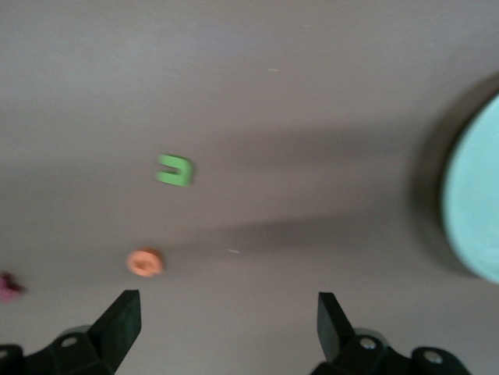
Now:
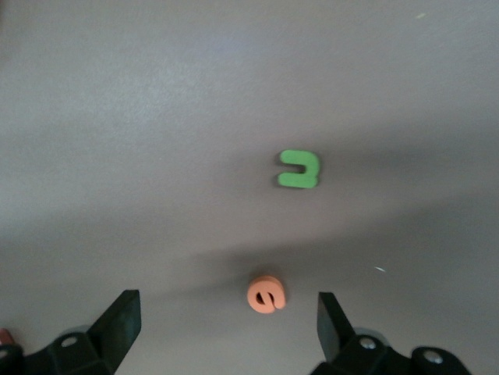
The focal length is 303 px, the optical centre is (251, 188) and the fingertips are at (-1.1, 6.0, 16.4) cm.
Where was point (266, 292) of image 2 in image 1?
[144, 261]
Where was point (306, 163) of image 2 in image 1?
[180, 167]
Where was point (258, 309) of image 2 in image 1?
[137, 272]
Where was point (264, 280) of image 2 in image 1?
[144, 252]
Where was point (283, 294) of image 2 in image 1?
[160, 264]
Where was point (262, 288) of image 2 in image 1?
[141, 257]
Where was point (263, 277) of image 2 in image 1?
[144, 249]
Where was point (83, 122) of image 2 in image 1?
out of view
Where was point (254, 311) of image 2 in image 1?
[134, 273]
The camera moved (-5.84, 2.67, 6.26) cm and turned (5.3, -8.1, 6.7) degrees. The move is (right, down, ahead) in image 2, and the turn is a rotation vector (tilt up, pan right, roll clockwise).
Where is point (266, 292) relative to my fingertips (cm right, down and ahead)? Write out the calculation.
Same point in image 1: (144, 261)
Lens distortion: small
Without the rotation = (144, 261) rotated by (-5.3, 8.1, -6.7) degrees = (198, 298)
Parallax in x = 198 - 266 = -68 px
Pixels from centre = 198 - 251 = -53 px
Depth = (focal length * move right - pixels from centre * move ahead) / parallax = (303 * (-5.84) - (-53) * 6.26) / (-68) = (-1769.52 - (-331.78)) / (-68) = -1437.74 / (-68) = 21.1 cm
Right of the camera = (x - centre x) * depth / focal length = (266 - 251) * 21.1 / 303 = 1.0 cm
Down from the camera = (y - centre y) * depth / focal length = (292 - 188) * 21.1 / 303 = 7.2 cm
From the fingertips = (right, down, depth) - fingertips = (1.0, 7.2, 21.1) - (-1.1, 6.0, 16.4) = (2.1, 1.2, 4.7) cm
Between the fingers? no
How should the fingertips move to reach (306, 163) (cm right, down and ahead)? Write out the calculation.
Same point in image 1: (180, 167)
Lens distortion: small
Without the rotation = (180, 167) rotated by (-5.3, 8.1, -6.7) degrees = (224, 201)
Parallax in x = 224 - 306 = -82 px
Pixels from centre = 224 - 251 = -27 px
Depth = (focal length * move right - pixels from centre * move ahead) / parallax = (303 * (-5.84) - (-27) * 6.26) / (-82) = (-1769.52 - (-169.02)) / (-82) = -1600.5 / (-82) = 19.5 cm
Right of the camera = (x - centre x) * depth / focal length = (306 - 251) * 19.5 / 303 = 3.5 cm
Down from the camera = (y - centre y) * depth / focal length = (163 - 188) * 19.5 / 303 = -1.6 cm
From the fingertips = (right, down, depth) - fingertips = (3.5, -1.6, 19.5) - (-1.1, 6.0, 16.4) = (4.6, -7.6, 3.1) cm
Between the fingers? no
